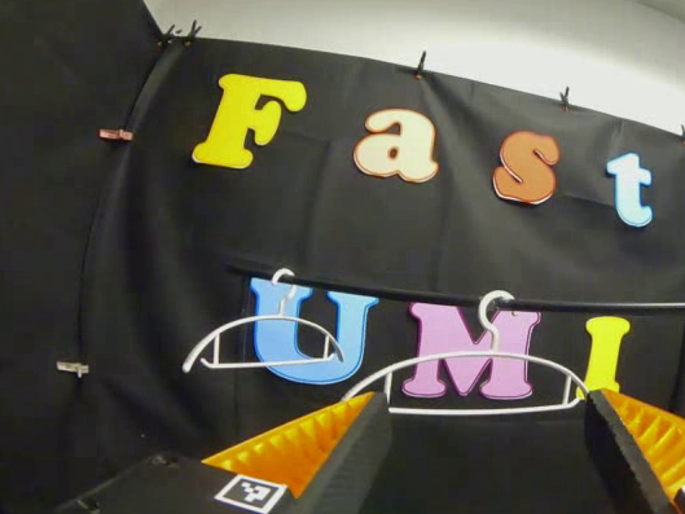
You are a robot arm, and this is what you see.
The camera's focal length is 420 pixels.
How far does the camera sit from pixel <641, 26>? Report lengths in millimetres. approx. 1411 millimetres
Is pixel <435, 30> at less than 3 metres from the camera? yes
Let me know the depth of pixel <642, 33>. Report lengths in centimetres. approx. 140.7 centimetres
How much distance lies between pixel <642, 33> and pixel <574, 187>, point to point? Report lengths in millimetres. approx. 1426 millimetres
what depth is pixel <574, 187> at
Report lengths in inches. approx. 40.0 inches
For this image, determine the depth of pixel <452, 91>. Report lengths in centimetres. approx. 110.9 centimetres
